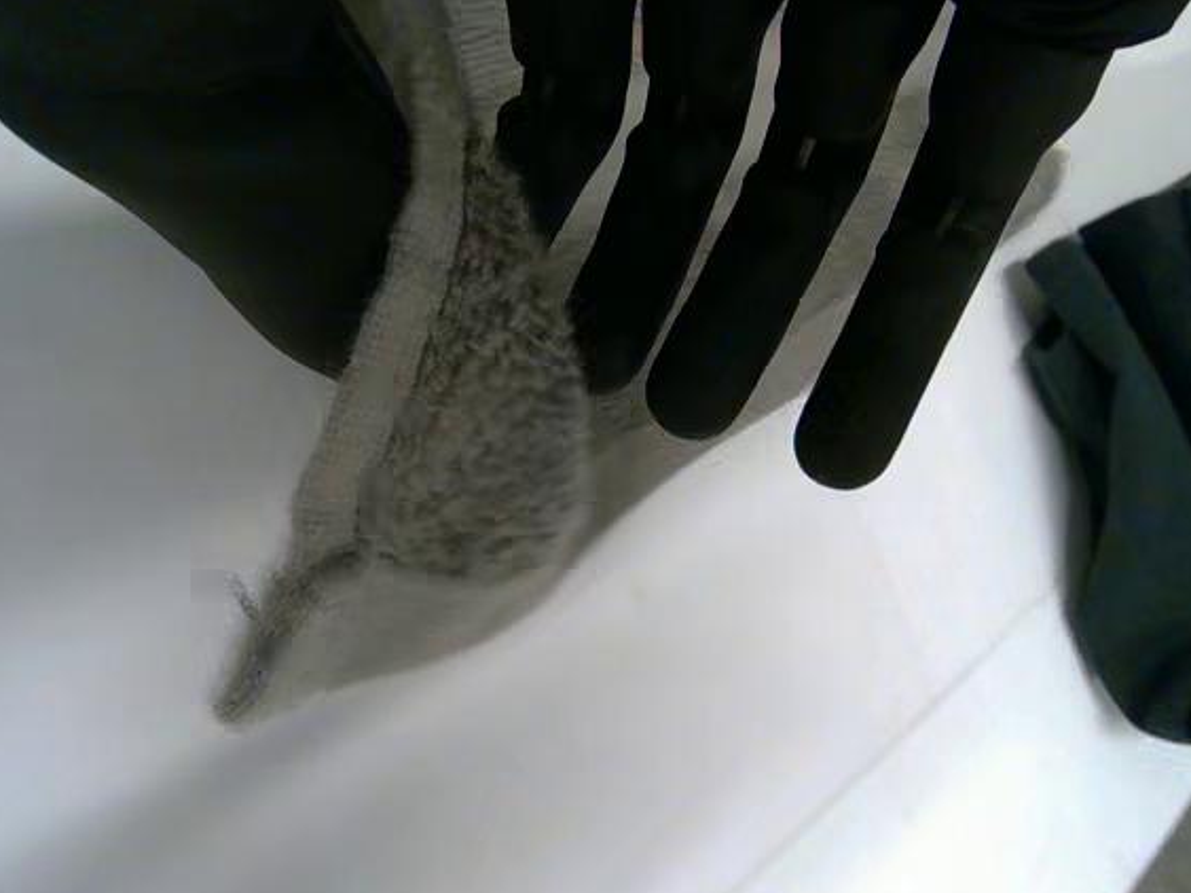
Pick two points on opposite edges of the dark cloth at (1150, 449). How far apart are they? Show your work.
True size ~ 19.1 cm
Endpoints: (1150, 197), (1150, 731)
Apparent size = 731 - 197 = 534 px
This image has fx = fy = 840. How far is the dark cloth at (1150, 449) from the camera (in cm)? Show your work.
Depth = focal length * true size / apparent size = 840 * 19.1 / 534 = 30.0 cm
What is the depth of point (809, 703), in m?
0.249
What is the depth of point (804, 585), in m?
0.252
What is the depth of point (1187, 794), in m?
0.356
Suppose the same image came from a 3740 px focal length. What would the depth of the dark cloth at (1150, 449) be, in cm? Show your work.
Depth = focal length * true size / apparent size = 3740 * 19.1 / 534 = 133.8 cm
